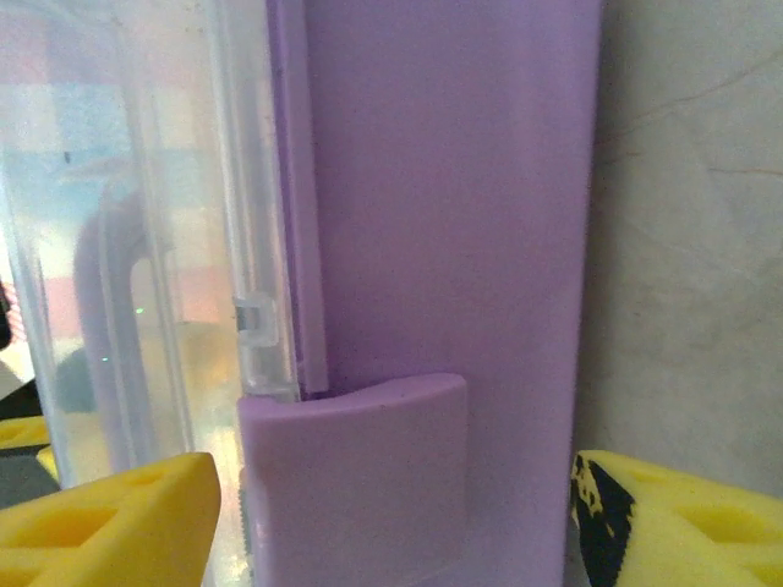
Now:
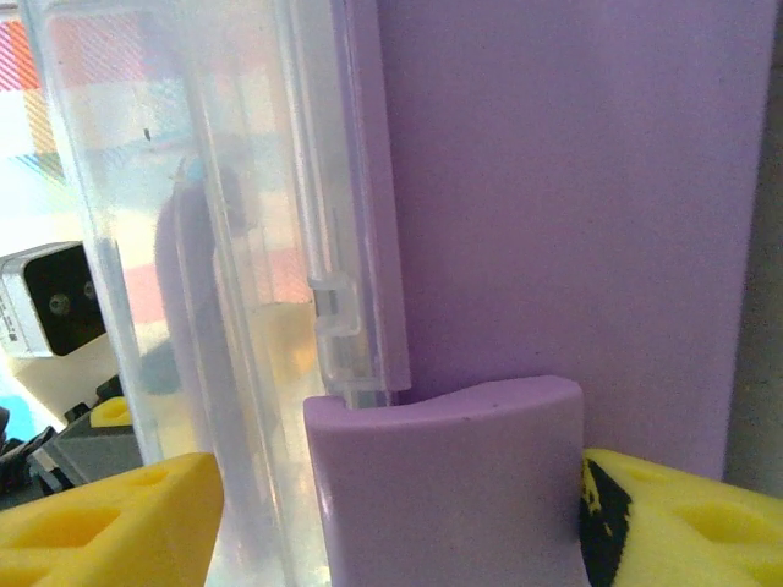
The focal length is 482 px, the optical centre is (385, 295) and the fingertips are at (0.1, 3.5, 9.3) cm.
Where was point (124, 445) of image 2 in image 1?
[17, 467]
